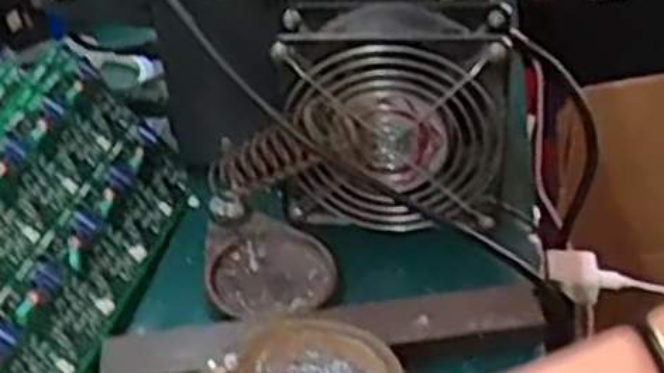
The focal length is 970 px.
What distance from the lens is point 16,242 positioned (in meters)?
0.45

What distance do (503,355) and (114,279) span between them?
19.8 cm

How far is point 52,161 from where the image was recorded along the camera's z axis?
497 millimetres

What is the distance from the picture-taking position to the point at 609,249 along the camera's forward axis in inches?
45.09

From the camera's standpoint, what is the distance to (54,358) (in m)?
0.44

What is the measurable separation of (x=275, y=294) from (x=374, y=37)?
5.52 inches

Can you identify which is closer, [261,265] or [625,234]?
[261,265]

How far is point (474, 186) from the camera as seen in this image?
52.9cm

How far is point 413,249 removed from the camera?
0.53 m

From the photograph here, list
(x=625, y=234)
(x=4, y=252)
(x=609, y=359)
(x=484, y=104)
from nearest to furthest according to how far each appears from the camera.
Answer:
(x=609, y=359) < (x=4, y=252) < (x=484, y=104) < (x=625, y=234)

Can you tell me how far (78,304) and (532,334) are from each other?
0.715 feet

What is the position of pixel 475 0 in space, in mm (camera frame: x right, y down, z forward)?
(71, -93, 492)

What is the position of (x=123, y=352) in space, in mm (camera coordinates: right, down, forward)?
(-100, 80, 461)

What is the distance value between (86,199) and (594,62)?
745 mm

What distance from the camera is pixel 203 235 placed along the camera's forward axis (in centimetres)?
52.8

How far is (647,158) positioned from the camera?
3.485 feet

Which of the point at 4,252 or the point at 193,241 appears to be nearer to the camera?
the point at 4,252

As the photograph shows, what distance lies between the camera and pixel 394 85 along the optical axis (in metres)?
0.49

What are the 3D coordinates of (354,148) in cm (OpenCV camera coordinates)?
(1.2, -2.0, 50.8)

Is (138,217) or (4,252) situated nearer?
(4,252)

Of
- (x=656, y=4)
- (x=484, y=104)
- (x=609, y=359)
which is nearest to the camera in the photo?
(x=609, y=359)

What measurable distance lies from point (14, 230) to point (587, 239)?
826 millimetres

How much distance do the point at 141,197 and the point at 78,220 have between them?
5.4 centimetres
